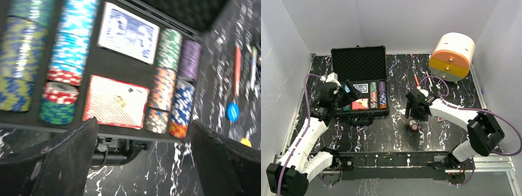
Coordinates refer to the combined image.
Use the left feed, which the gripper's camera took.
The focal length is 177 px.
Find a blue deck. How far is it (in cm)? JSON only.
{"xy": [128, 33], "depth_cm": 26.5}
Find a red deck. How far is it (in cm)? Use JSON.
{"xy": [115, 102], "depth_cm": 25.7}
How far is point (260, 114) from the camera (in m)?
0.584
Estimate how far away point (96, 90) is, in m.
0.242
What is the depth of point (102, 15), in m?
0.249
